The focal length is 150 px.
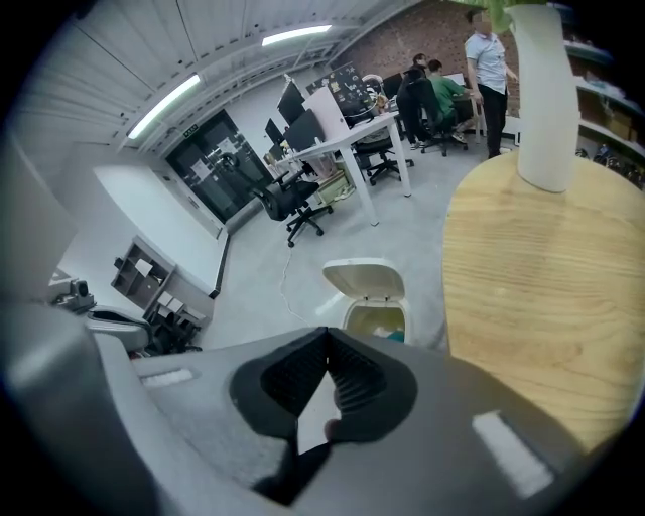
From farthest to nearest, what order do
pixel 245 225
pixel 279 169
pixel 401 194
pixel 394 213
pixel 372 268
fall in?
pixel 245 225, pixel 279 169, pixel 401 194, pixel 394 213, pixel 372 268

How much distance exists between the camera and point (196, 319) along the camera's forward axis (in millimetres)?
1497

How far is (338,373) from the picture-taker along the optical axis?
8.7cm

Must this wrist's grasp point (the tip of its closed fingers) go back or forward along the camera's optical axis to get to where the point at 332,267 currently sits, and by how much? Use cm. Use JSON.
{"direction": "forward", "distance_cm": 22.3}

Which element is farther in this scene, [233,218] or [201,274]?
[233,218]

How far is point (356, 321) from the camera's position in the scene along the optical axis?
0.531 m

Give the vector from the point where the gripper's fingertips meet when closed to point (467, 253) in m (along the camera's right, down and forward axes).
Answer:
(0.146, -0.054, 0.013)

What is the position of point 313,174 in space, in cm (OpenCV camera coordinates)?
(-19.0, -120.4, 214.2)

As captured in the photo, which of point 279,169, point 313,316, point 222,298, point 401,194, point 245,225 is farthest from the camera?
point 245,225

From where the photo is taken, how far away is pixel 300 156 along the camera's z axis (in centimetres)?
144.1

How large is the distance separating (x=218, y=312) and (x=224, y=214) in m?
3.103

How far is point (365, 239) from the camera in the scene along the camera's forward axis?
1.238 meters

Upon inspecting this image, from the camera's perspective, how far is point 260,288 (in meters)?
1.484

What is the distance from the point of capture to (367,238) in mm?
1237

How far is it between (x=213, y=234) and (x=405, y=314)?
3778 mm

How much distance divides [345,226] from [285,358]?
1480 mm

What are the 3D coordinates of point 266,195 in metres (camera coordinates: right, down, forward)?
(-0.552, -0.549, 1.298)

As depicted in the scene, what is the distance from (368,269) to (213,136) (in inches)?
184.38

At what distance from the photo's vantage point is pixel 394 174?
1728 millimetres

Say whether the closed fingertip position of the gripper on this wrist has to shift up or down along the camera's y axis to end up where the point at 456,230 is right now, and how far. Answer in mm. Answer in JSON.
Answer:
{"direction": "up", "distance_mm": 80}

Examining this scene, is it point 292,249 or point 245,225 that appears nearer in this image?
point 292,249

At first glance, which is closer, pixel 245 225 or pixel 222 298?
pixel 222 298

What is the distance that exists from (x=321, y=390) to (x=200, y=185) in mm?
4716

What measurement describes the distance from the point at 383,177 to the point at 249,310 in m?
2.204

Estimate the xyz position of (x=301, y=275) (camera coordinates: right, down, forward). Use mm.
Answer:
(-217, 186, 1317)

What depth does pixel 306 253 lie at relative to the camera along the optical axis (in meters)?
1.495

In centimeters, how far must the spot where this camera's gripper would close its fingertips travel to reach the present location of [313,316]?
96.6
